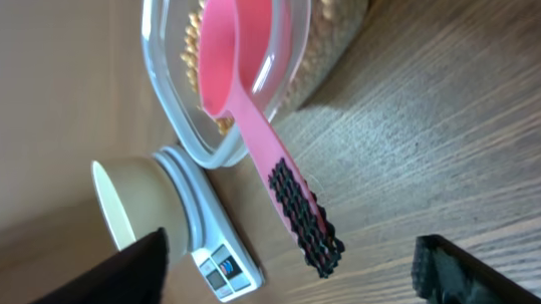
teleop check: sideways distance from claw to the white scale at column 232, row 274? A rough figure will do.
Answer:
Approximately 0.08 metres left.
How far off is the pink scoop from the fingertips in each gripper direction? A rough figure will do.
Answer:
0.05 metres left, 0.02 metres up and 0.13 metres forward in the hand's frame.
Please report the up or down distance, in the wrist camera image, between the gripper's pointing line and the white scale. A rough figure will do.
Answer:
Should be 0.25 metres down.
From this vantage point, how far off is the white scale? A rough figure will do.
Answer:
Close to 0.39 metres.
